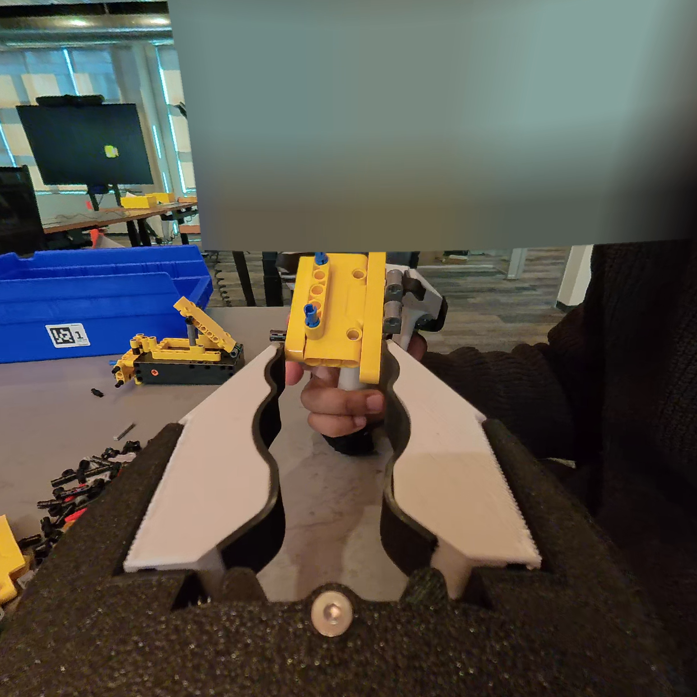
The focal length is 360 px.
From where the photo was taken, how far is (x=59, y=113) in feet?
16.303

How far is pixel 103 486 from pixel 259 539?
0.817 feet

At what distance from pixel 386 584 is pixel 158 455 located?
0.164 meters

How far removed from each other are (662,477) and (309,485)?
8.75 inches

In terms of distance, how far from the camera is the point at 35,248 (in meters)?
1.848

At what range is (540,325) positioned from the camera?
8.695ft

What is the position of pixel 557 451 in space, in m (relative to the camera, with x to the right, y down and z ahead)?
(0.229, 0.119, 0.403)

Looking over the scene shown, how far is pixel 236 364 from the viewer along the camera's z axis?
390mm

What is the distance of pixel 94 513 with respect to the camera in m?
0.065

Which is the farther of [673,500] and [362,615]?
[673,500]

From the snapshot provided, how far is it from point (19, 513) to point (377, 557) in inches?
9.50

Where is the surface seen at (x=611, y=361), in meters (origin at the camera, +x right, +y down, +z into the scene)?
(0.186, 0.013, 0.267)

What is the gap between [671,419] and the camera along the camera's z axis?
0.207m

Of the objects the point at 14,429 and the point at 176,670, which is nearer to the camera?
the point at 176,670

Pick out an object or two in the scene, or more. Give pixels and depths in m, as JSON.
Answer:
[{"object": "yellow brick assembly", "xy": [337, 314], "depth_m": 0.156}, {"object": "blue bin", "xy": [42, 305], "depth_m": 0.411}, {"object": "grey table", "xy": [19, 417], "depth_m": 0.328}]

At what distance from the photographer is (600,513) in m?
0.268

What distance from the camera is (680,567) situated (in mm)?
193

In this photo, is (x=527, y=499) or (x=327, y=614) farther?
(x=527, y=499)
